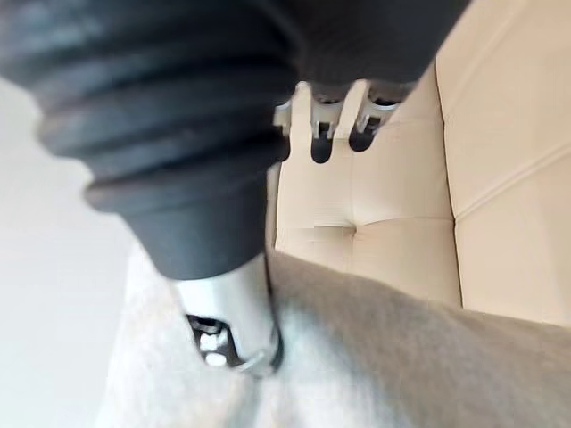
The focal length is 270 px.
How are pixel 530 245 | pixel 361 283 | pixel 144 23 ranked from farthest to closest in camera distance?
pixel 530 245, pixel 361 283, pixel 144 23

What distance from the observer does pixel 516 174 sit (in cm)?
31.6

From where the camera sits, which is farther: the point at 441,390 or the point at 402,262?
the point at 402,262

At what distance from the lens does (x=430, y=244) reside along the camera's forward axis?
46.2 cm

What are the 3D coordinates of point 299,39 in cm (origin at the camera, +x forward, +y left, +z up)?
(5.9, -0.5, 4.1)

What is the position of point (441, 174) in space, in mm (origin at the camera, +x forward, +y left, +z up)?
(490, -298, 91)

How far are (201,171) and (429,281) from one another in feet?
1.58

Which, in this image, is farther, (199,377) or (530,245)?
(530,245)

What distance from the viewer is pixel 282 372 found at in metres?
0.08

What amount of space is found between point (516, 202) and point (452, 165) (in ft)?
0.51

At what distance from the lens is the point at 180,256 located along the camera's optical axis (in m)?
0.06

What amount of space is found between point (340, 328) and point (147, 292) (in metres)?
0.07

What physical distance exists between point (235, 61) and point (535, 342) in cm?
12.0

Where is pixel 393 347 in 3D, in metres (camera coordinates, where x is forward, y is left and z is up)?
(0.081, -0.035, -0.037)

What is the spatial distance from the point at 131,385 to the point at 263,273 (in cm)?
5.3

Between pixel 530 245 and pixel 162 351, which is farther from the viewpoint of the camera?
pixel 530 245

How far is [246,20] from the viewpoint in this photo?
48 millimetres

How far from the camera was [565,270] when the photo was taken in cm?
25.4

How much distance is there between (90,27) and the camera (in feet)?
0.14

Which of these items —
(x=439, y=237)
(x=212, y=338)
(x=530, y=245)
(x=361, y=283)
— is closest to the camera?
(x=212, y=338)

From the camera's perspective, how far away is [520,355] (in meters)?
0.08

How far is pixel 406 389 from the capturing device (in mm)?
75
